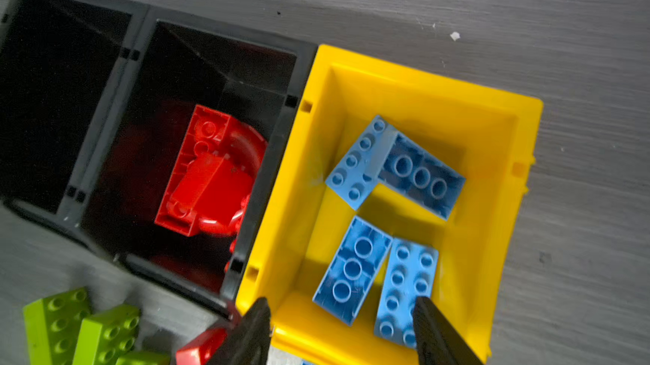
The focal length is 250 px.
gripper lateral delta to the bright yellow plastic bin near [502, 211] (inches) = right 3.0
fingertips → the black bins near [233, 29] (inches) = 6.1
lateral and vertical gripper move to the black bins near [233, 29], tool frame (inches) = left 2.6 and up 3.5
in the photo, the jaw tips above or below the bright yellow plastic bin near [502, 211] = below
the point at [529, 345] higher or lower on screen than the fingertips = lower
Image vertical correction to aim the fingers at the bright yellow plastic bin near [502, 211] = up
